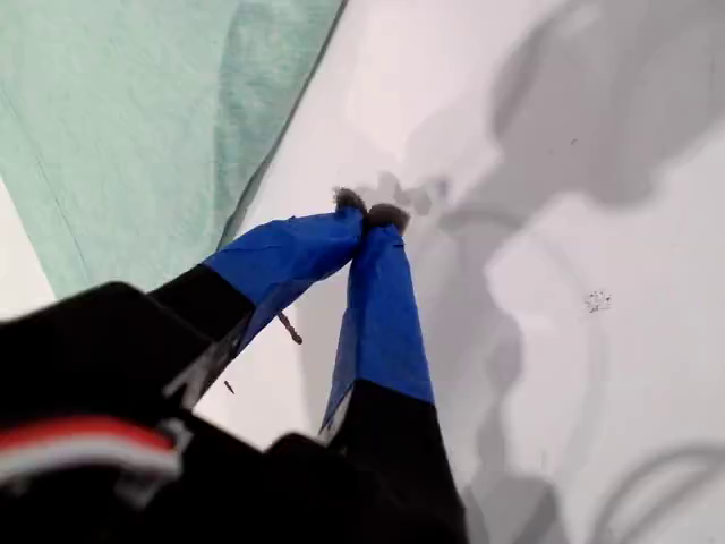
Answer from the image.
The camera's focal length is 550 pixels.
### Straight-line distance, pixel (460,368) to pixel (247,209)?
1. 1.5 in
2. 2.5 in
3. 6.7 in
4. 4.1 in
4. 4.1 in

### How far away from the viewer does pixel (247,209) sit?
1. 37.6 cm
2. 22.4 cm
2. 22.4 cm

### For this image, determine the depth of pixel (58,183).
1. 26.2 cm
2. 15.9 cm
1. 26.2 cm

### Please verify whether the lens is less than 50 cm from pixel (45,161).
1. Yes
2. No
1. Yes

